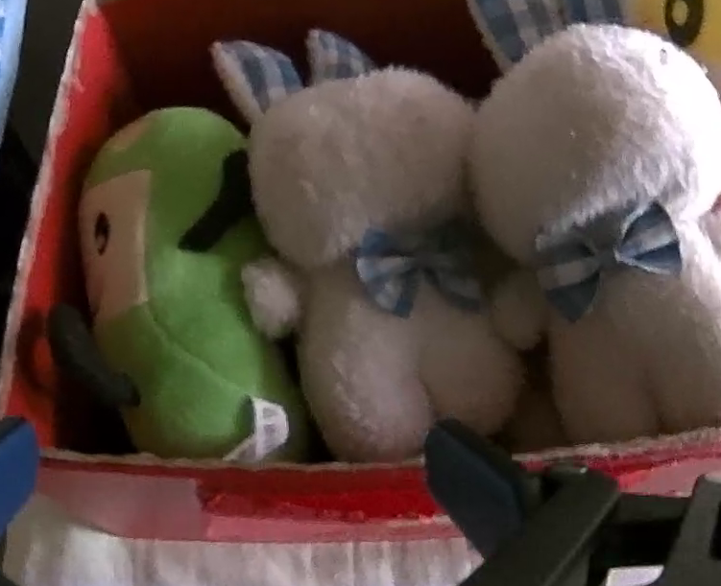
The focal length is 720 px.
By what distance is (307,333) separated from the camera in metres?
0.206

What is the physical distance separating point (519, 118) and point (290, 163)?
0.063 metres

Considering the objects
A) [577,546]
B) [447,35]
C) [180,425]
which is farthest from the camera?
[447,35]

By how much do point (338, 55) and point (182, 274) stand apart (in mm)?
113

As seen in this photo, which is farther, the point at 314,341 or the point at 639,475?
the point at 314,341

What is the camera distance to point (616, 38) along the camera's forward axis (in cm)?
17.5

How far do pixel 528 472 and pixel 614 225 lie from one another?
0.092 meters

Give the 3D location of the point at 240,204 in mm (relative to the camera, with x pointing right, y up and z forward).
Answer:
(-35, 26, 209)

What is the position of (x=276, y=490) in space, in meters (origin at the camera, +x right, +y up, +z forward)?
(-0.020, -0.049, 0.172)

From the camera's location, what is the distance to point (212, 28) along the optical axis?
0.878 ft

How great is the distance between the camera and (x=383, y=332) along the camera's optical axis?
20.1 cm

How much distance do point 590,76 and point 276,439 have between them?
0.128m

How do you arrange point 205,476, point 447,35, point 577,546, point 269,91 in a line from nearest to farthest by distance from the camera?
point 577,546 → point 205,476 → point 269,91 → point 447,35

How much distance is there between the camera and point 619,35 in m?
0.176

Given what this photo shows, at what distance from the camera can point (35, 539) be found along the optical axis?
0.894 feet

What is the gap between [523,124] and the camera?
17.9 centimetres

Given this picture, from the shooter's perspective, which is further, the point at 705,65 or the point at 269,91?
the point at 269,91

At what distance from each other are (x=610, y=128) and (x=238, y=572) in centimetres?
21.3

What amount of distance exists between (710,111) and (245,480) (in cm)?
15.3

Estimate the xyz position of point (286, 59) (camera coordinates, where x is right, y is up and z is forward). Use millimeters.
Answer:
(-26, 87, 257)

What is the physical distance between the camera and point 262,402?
19.9 cm

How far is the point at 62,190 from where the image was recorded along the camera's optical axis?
0.707ft

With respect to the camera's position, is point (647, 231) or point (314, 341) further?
point (314, 341)
